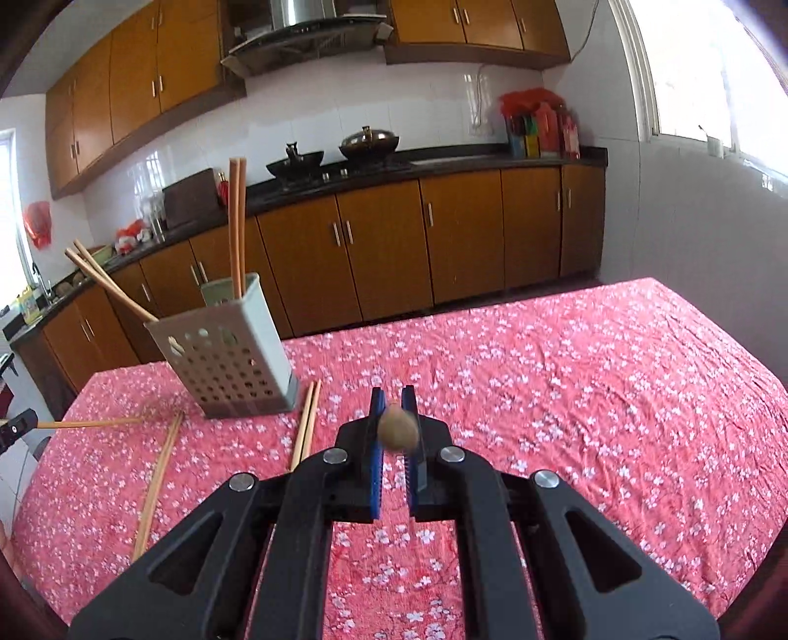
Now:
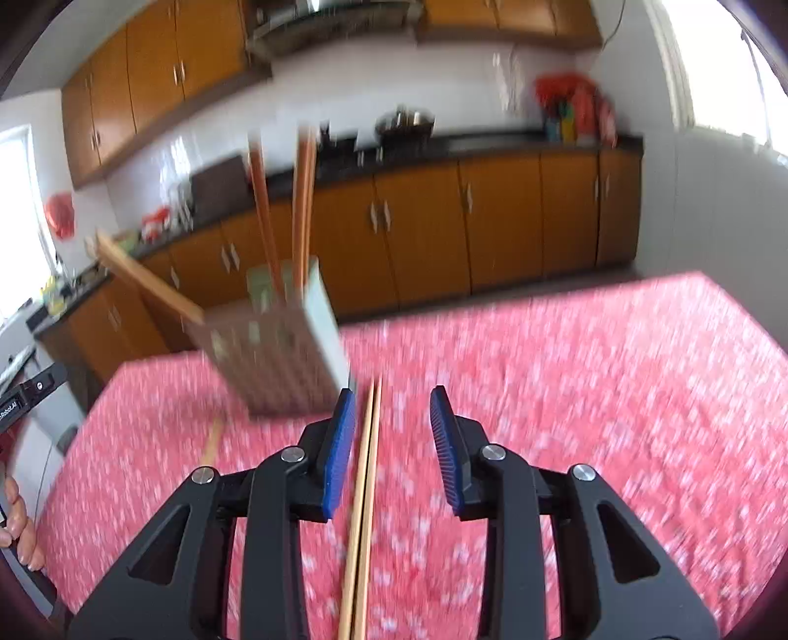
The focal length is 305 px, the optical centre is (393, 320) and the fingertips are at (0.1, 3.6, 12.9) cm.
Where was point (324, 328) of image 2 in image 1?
[264, 332]
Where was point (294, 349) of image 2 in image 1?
[238, 352]
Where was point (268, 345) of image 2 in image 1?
[216, 349]
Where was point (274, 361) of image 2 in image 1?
[221, 364]
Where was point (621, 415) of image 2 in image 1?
[554, 408]
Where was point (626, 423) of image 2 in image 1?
[558, 416]
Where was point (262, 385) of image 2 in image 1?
[213, 386]
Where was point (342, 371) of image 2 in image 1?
[281, 371]
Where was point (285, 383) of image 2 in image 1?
[232, 383]
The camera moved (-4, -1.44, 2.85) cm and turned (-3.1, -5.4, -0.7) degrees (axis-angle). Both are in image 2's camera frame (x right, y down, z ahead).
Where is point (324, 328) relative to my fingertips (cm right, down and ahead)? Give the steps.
Same point in image 1: (264, 332)
Lens distortion: too large to triangulate
Depth: about 25.3 cm
Right of the camera = (x - centre x) * depth / focal length = (324 - 393) * 25.3 / 305 = -5.7 cm
Down from the camera = (y - centre y) * depth / focal length = (328 - 320) * 25.3 / 305 = 0.7 cm
From the fingertips = (right, down, depth) - fingertips = (-5.7, 0.7, 25.3) - (0.1, 3.6, 12.9) = (-5.8, -2.9, 12.4) cm
Between the fingers? no
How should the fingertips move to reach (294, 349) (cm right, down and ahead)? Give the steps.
Same point in image 1: (238, 352)
Lens distortion: too large to triangulate
Depth: about 24.6 cm
Right of the camera: about -8.3 cm
Down from the camera: about 2.5 cm
From the fingertips = (right, down, depth) - fingertips = (-8.3, 2.5, 24.6) - (0.1, 3.6, 12.9) = (-8.4, -1.1, 11.7) cm
Between the fingers? no
